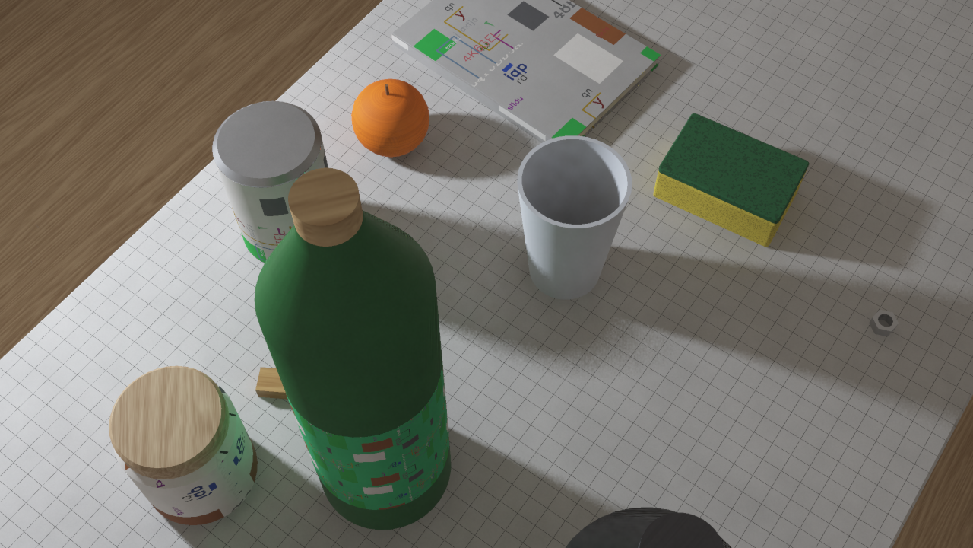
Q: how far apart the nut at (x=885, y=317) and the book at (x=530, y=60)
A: Estimated: 34.8 cm.
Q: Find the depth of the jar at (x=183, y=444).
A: It's 62.3 cm away.
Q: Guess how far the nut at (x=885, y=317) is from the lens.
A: 76.8 cm from the camera.
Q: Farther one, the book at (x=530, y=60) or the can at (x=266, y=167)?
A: the book
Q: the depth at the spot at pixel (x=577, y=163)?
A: Around 73.7 cm.
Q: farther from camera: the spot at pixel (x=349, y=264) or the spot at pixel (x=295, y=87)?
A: I'd go with the spot at pixel (x=295, y=87).
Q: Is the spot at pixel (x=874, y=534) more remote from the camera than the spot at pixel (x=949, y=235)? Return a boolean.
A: false
